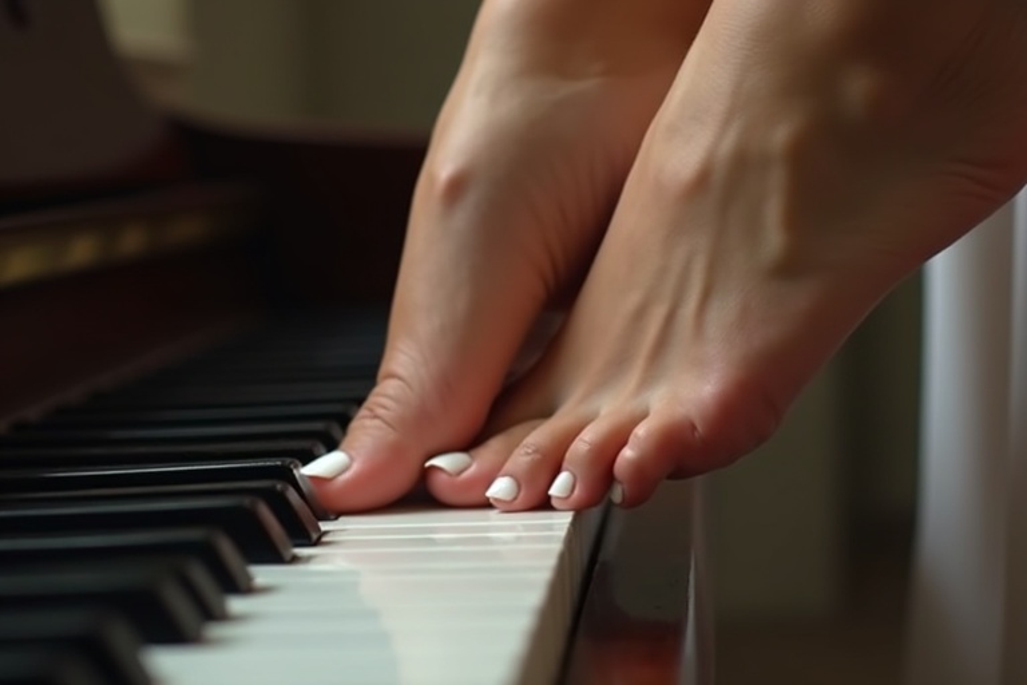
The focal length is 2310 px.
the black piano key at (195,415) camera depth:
62 centimetres.
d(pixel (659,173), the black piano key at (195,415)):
14 centimetres.
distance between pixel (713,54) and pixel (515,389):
10 centimetres.
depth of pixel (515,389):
62 centimetres.
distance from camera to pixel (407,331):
62 centimetres.
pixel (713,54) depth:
60 centimetres.
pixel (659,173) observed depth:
61 centimetres.
